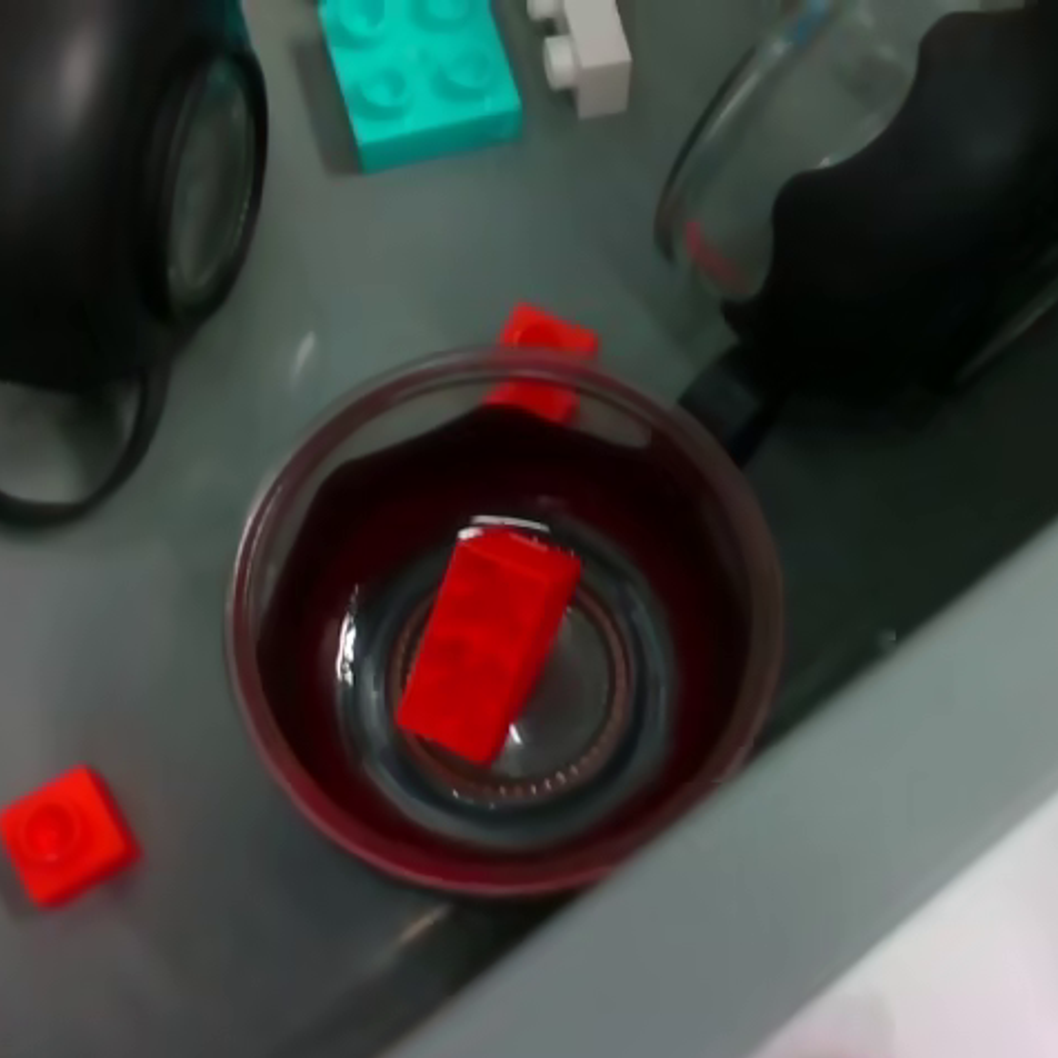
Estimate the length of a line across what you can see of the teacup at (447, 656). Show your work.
True size ≈ 7.6 cm
Edges: (282, 786), (718, 445)
Size in the image = √((718 − 282)² + (786 − 445)²) = 554 px
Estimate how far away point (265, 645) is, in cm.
19.0
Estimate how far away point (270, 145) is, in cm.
25.5
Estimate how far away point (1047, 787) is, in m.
0.071
